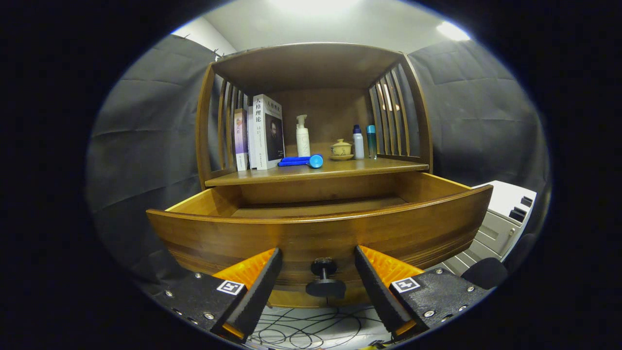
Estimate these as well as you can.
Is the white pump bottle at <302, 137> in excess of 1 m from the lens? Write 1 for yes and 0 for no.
0
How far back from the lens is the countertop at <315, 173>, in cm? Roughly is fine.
approx. 31 cm
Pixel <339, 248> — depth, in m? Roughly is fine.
approx. 0.14 m
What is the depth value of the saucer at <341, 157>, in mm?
approx. 528 mm
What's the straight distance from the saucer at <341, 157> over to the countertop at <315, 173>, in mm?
approx. 246 mm
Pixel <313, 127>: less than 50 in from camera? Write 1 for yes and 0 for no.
1
